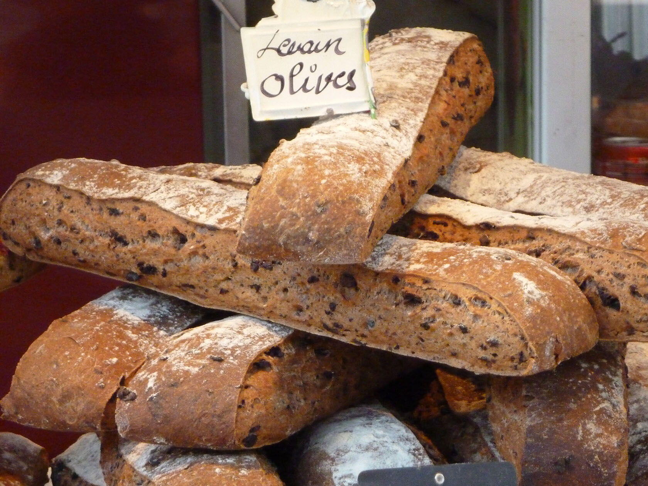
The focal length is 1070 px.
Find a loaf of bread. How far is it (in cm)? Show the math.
Location: (246, 385)
Endpoints: (119, 404), (417, 362)
Size in pixels = sqrt((417 - 119)**2 + (404 - 362)**2) = 301 px
True size ~ 18.0 cm
Distance from the camera = focal length * true size / size in pixels = 1070 * 18.0 / 301 = 64.0 cm
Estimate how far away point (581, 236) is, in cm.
65.4
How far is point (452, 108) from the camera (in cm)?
77.5
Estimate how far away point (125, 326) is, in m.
0.707
